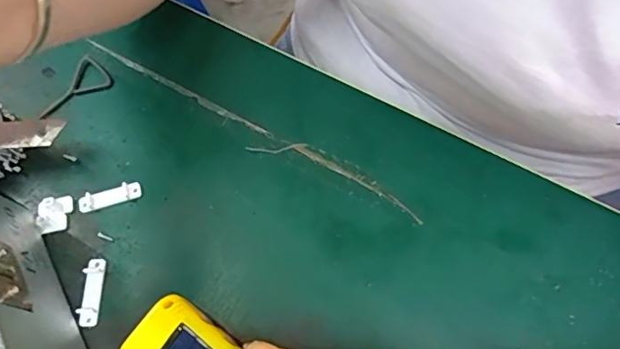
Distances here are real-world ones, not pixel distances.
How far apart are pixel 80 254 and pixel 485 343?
0.753 feet

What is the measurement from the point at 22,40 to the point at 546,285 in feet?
0.929

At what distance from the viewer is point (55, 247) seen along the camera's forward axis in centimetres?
29.6

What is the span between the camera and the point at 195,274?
28.7 cm

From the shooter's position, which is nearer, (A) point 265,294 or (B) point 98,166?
(A) point 265,294

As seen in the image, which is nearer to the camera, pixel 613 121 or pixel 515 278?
pixel 613 121

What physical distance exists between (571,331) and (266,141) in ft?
0.654

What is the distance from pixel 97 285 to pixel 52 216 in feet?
0.173

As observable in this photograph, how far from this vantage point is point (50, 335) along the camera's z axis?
0.889ft

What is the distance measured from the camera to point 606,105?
0.670 ft

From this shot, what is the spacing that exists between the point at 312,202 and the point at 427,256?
0.073 metres

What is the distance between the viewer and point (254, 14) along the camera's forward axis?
128.5 cm

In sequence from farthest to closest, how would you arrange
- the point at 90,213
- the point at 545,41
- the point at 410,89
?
the point at 410,89, the point at 90,213, the point at 545,41

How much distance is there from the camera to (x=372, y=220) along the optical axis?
291 mm

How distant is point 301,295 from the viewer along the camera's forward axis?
27.7 cm

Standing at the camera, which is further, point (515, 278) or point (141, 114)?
point (141, 114)

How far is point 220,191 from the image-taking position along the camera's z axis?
305 millimetres

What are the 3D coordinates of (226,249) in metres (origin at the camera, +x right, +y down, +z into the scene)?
(-0.048, 0.043, 0.291)

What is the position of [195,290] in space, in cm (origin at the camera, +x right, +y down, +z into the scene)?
(-6.4, 6.5, 28.2)

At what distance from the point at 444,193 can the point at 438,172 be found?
0.013 meters

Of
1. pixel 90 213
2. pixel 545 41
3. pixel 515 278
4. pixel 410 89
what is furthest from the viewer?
pixel 410 89

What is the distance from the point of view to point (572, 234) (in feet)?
0.923

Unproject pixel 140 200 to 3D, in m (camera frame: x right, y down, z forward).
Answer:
(-0.103, 0.016, 0.307)
